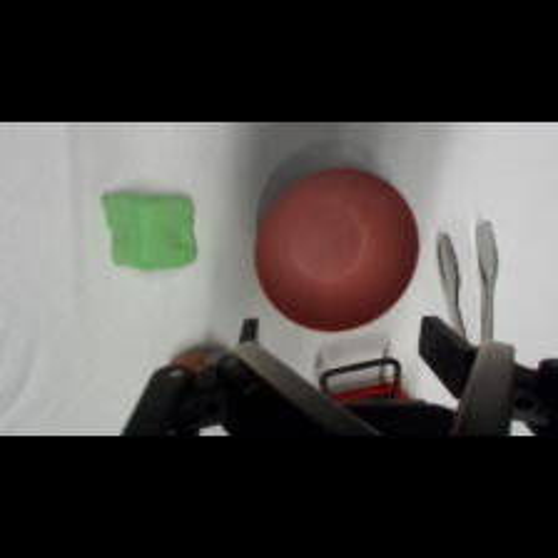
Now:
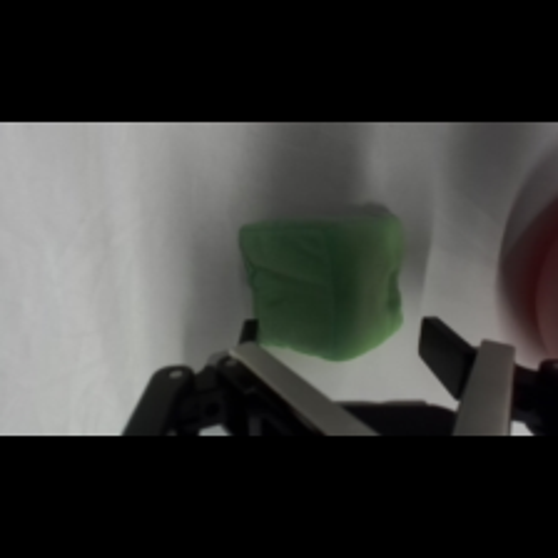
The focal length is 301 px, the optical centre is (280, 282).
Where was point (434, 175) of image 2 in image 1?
[214, 177]
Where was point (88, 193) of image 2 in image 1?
[16, 168]
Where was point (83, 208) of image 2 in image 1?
[13, 176]
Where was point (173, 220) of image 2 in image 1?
[65, 188]
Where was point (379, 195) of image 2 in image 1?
[184, 185]
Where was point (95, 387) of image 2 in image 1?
[18, 284]
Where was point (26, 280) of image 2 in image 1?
out of view
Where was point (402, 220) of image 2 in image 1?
[198, 201]
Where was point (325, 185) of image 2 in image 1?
[153, 177]
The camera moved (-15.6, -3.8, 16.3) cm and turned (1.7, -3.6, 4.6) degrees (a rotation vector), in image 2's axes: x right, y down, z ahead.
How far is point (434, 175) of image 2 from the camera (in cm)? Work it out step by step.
Same point in image 1: (214, 177)
Lens distortion: small
Without the rotation = (214, 177) rotated by (-1.7, 3.6, -4.6) degrees = (226, 193)
Parallax in x = 226 - 434 = -208 px
Pixels from centre = 226 - 280 = -54 px
Depth = (focal length × move right - pixels from centre × move ahead) / parallax = (301 × (-15.6) - (-54) × 16.3) / (-208) = (-4695.6 - (-880.2)) / (-208) = -3815.4 / (-208) = 18.3 cm
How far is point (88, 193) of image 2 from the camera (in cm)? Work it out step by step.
Same point in image 1: (16, 168)
Lens distortion: small
Without the rotation = (16, 168) rotated by (-1.7, 3.6, -4.6) degrees = (43, 203)
Parallax in x = 43 - 88 = -45 px
Pixels from centre = 43 - 280 = -237 px
Depth = (focal length × move right - pixels from centre × move ahead) / parallax = (301 × (-15.6) - (-237) × 16.3) / (-45) = (-4695.6 - (-3863.1)) / (-45) = -832.5 / (-45) = 18.5 cm
